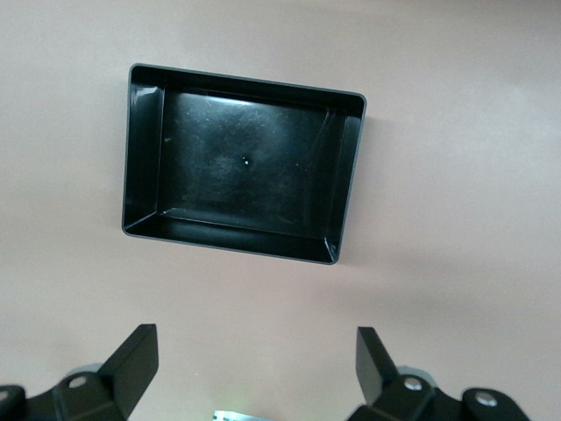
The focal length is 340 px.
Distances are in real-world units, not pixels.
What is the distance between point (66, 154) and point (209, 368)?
1.517 ft

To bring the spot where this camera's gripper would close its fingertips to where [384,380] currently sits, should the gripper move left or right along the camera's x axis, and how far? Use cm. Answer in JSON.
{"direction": "right", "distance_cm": 4.5}

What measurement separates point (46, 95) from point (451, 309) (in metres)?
0.790

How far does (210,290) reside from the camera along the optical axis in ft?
2.000

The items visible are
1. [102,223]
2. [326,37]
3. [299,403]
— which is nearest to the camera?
[326,37]

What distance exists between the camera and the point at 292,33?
534 mm

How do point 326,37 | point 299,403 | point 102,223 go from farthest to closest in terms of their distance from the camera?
point 299,403
point 102,223
point 326,37

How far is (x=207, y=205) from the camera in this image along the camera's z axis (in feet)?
1.917

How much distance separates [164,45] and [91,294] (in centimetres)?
45.7

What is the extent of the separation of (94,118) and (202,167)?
0.653ft

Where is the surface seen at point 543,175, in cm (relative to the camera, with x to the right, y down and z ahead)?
(43.1, -6.0, 55.6)

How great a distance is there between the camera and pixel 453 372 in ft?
2.037

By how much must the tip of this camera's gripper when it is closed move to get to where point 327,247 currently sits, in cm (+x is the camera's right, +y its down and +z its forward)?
(8.3, -0.2, 38.6)

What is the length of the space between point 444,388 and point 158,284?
0.563 meters

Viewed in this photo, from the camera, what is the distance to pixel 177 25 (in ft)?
1.765

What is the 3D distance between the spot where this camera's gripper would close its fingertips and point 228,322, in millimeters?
484

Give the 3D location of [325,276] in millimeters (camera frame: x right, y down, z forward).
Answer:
(75, 114, 598)

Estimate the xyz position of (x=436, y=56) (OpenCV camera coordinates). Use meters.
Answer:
(0.242, -0.245, 0.531)

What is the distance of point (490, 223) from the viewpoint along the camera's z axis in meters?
0.572

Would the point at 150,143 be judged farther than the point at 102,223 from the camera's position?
No

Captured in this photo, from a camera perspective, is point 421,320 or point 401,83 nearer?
point 401,83

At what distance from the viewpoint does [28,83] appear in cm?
56.0

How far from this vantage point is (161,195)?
584mm

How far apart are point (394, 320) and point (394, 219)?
18.5 cm

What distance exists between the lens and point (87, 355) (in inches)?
25.28

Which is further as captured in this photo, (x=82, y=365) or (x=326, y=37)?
(x=82, y=365)

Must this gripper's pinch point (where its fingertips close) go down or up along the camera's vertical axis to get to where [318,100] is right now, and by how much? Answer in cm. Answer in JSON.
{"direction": "up", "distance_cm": 22.8}
